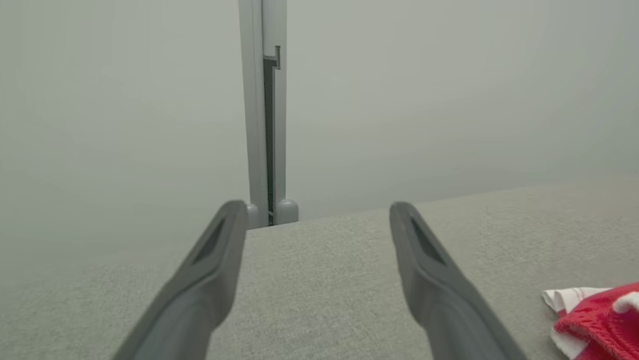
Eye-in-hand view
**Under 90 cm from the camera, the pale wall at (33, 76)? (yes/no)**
yes

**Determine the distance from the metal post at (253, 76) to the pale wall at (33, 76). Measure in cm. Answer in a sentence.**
Measured in 3D, the distance from the metal post at (253, 76) to the pale wall at (33, 76) is 28.2 cm.

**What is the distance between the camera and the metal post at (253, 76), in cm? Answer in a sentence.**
Looking through the camera, the metal post at (253, 76) is about 56.7 cm away.

